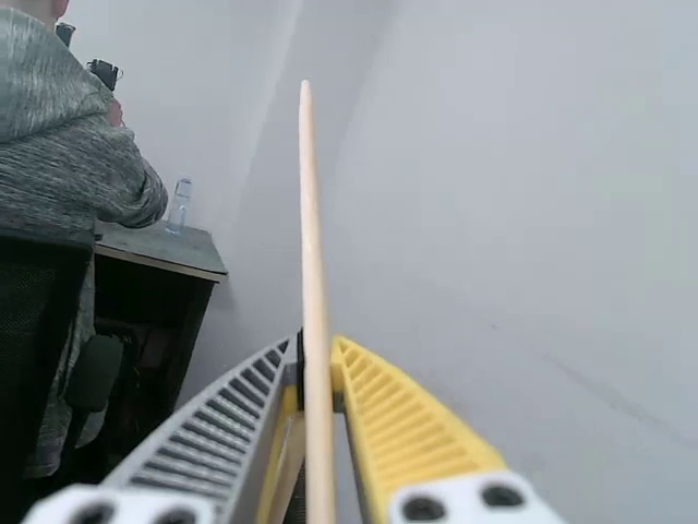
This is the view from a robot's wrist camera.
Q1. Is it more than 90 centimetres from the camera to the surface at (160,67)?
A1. Yes

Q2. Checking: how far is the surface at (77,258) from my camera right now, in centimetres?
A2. 57.1 centimetres

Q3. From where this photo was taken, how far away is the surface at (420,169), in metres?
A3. 0.911 metres

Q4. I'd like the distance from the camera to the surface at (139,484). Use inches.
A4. 3.2 inches

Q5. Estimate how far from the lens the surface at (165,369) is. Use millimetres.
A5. 1431 millimetres

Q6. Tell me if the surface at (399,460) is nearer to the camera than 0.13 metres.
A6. Yes

